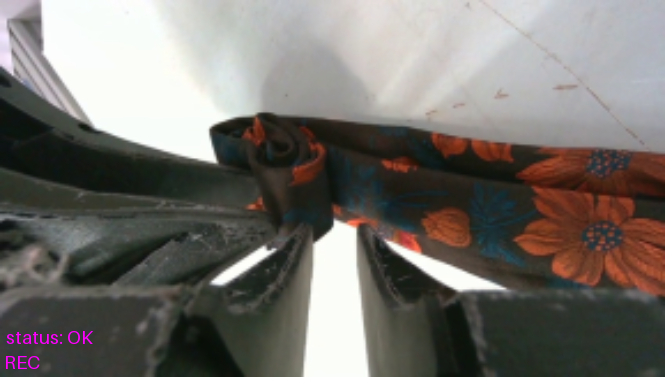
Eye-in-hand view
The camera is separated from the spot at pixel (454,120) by 13.4 cm.
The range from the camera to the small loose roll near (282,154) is 15.5 cm.
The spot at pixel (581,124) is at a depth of 11.0 cm.
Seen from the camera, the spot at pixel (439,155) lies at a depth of 13.4 cm.
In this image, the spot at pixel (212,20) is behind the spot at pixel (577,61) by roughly 8.9 cm.
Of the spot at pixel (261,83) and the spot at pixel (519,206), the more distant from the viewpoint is the spot at pixel (261,83).
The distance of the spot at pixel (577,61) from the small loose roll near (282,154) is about 11.5 cm.
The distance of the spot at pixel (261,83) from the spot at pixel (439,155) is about 10.9 cm.
